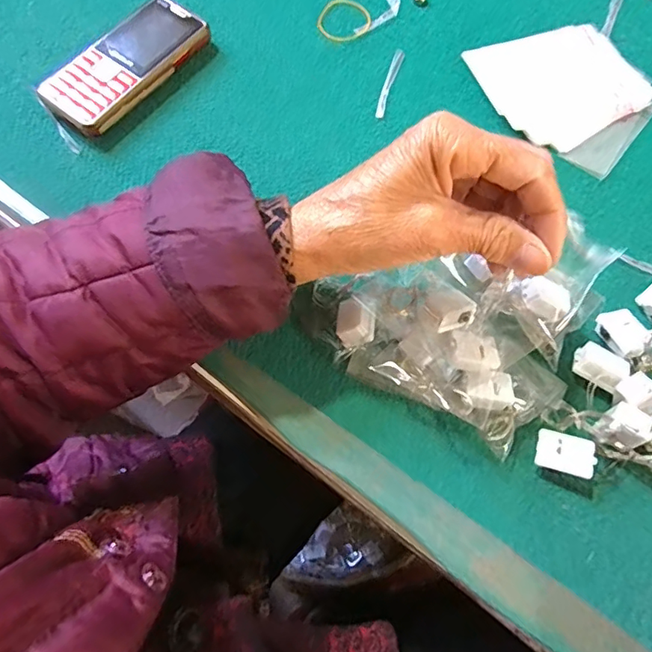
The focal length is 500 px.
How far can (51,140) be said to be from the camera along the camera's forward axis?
13.48 inches

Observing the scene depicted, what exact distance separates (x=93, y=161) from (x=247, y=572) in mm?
334

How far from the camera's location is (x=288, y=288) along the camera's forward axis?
0.789 feet

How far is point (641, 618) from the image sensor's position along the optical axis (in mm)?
262

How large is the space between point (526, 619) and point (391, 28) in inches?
15.95

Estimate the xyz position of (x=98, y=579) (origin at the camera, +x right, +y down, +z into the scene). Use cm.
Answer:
(-8.7, 9.6, 19.6)

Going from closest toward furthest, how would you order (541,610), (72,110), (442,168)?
(442,168) → (541,610) → (72,110)

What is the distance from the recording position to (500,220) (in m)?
0.221

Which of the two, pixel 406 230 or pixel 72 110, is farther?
pixel 72 110

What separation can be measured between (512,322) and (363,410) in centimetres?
10.1

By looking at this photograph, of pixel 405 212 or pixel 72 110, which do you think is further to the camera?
pixel 72 110

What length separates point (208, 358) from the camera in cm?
29.2

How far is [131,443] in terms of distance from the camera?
431 millimetres

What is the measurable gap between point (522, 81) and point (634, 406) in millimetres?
239

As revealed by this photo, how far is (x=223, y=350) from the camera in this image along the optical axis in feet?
0.964

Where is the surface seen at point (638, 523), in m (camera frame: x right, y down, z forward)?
(0.164, 0.103, 0.275)

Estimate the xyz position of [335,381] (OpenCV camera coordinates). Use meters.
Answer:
(0.005, 0.032, 0.296)

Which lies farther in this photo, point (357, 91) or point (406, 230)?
point (357, 91)

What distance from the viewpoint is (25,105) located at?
349 mm

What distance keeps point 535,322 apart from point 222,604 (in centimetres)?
24.4

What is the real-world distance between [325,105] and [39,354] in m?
0.254

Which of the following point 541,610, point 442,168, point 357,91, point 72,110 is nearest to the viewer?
point 442,168

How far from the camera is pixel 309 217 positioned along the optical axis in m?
0.226
